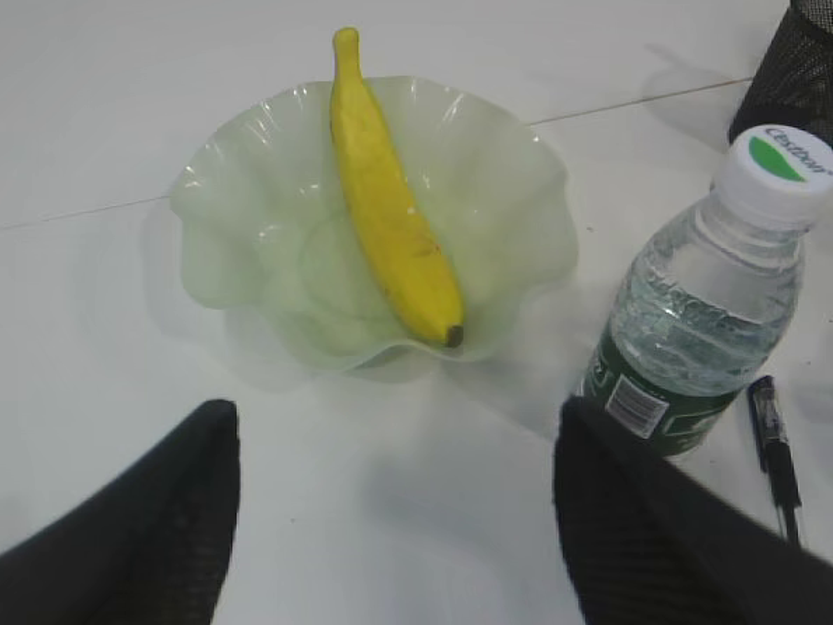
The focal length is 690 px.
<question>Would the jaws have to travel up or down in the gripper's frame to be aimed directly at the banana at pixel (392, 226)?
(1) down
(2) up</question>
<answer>(1) down</answer>
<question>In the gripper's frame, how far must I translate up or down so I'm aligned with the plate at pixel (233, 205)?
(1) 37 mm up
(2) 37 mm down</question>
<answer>(2) 37 mm down</answer>
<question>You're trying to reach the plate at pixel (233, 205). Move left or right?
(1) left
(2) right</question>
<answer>(1) left</answer>
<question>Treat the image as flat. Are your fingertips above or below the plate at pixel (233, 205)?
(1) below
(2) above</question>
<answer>(1) below</answer>
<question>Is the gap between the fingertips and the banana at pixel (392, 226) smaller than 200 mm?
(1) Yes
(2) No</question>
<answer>(2) No</answer>
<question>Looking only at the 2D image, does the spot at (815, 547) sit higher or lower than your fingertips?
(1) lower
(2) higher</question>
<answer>(1) lower</answer>
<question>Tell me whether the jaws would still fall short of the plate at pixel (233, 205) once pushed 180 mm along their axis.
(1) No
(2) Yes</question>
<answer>(2) Yes</answer>
